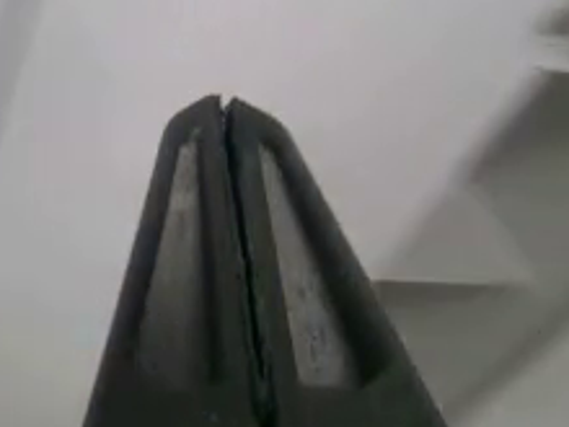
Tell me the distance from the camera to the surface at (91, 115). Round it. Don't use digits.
thirty-one centimetres
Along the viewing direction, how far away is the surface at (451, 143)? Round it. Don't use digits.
forty centimetres
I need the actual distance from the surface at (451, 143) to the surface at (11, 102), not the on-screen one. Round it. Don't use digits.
twenty centimetres
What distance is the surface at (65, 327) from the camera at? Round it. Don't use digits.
forty centimetres
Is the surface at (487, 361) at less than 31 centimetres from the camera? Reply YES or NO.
NO
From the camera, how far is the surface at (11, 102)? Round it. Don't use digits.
twenty-nine centimetres
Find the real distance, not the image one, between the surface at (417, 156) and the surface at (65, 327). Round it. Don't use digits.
eighteen centimetres
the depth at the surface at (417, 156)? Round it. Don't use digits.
forty centimetres
